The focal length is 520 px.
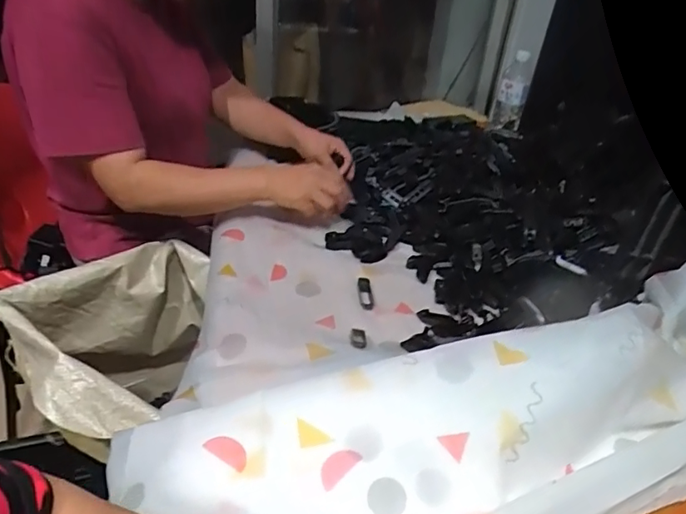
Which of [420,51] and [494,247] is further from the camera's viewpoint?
[420,51]

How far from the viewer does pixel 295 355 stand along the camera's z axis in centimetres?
54.2

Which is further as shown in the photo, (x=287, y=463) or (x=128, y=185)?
(x=128, y=185)

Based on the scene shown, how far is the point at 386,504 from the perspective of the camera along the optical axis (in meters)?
0.42

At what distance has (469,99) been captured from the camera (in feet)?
6.47

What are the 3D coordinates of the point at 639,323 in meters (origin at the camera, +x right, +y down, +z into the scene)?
(0.268, 0.060, 0.470)

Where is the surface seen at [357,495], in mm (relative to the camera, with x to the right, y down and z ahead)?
(12, 193, 420)

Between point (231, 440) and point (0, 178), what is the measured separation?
2.680 ft

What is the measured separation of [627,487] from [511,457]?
0.295ft

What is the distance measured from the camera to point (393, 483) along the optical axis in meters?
0.43

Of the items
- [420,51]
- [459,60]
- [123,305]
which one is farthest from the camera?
[420,51]

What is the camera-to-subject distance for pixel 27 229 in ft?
3.38

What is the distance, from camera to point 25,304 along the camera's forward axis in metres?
0.69

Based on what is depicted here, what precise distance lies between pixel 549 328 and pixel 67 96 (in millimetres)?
730

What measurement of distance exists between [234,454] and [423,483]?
0.515ft

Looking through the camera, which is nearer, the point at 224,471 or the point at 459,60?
the point at 224,471

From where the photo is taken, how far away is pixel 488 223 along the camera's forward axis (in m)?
0.74

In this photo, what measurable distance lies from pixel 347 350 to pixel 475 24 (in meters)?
1.63

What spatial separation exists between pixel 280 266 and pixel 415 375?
0.993 feet

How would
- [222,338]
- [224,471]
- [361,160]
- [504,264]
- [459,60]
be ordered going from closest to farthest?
[224,471] → [222,338] → [504,264] → [361,160] → [459,60]

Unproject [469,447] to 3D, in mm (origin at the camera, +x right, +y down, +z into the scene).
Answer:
(105, 160, 435)

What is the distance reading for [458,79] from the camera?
192.4 cm

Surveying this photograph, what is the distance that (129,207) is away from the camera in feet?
2.44
